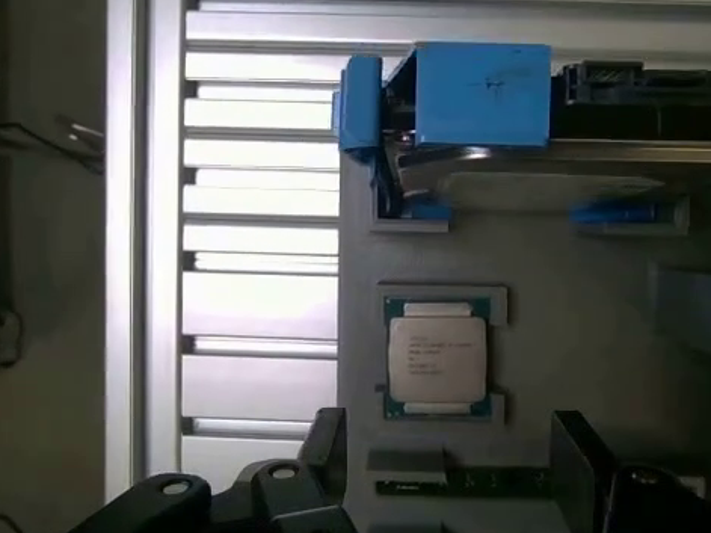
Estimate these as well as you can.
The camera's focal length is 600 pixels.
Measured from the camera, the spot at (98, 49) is 109.2 cm away.
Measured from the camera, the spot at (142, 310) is 29.4 cm away.
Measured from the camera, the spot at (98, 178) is 113.3 cm away.
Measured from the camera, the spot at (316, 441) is 12.5 cm away.
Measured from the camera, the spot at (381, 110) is 11.2 cm away.
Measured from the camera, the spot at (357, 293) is 27.3 cm away.
